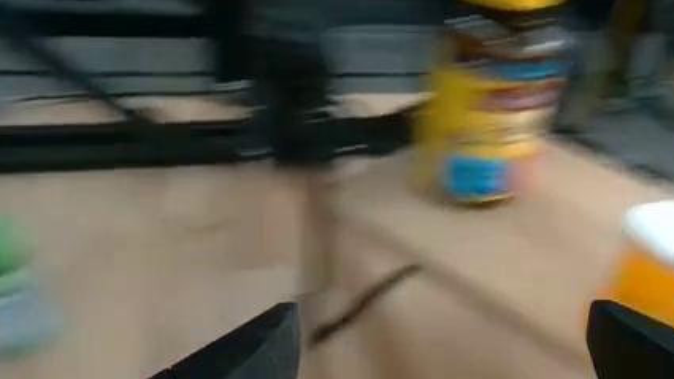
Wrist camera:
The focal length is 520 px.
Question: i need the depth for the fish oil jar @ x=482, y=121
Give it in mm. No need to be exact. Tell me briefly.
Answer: 283 mm or so.

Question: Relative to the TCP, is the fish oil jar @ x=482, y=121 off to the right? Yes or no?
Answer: Yes.

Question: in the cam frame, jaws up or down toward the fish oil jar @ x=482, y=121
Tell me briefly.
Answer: Up, in the camera frame.

